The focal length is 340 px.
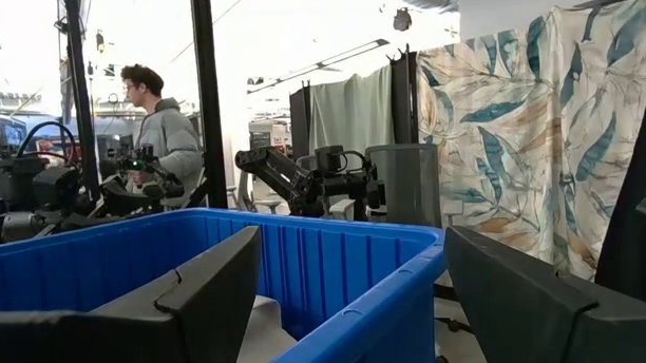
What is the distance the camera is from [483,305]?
0.280 ft

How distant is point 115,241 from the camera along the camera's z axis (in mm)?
461

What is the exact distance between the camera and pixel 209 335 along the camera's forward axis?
0.224 ft

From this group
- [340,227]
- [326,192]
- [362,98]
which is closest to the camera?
[340,227]

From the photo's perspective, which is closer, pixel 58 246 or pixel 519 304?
pixel 519 304

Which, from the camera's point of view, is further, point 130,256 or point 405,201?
point 405,201

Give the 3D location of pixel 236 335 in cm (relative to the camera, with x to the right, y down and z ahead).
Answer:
(-2.1, 3.8, 8.4)

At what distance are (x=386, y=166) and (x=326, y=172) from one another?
1464 millimetres

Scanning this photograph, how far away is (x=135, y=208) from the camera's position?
22.24 inches

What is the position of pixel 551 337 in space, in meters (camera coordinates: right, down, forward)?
(0.044, 0.030, 0.064)

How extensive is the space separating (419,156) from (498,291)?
2.17m

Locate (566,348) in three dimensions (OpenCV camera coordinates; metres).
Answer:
(0.044, 0.030, 0.060)

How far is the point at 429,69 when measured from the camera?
2.23 metres

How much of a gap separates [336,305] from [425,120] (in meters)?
2.09

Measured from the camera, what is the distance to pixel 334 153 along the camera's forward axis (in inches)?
35.32

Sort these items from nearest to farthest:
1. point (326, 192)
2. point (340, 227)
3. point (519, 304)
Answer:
point (519, 304) < point (340, 227) < point (326, 192)

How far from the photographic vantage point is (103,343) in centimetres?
4.0

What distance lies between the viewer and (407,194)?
7.132 feet

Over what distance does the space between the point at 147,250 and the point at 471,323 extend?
0.50 metres

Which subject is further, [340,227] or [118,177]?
[118,177]

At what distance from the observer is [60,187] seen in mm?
557

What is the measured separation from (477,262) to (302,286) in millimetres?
346

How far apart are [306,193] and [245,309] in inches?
31.03
